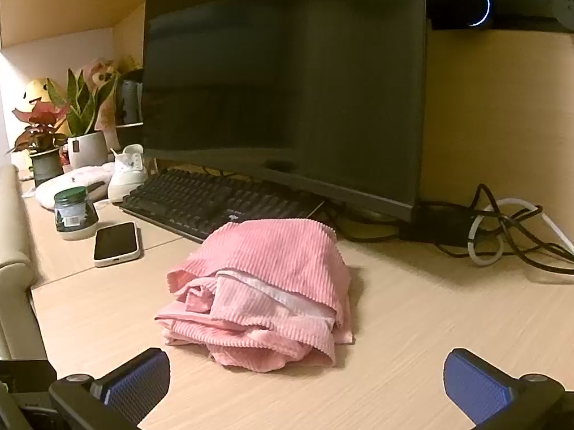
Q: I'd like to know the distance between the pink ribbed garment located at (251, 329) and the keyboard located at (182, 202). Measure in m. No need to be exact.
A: 0.41m.
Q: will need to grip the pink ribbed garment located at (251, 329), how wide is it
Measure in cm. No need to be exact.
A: 17cm.
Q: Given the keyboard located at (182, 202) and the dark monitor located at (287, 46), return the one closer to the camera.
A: The dark monitor.
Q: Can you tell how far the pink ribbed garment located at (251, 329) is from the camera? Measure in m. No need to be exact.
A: 0.35m.
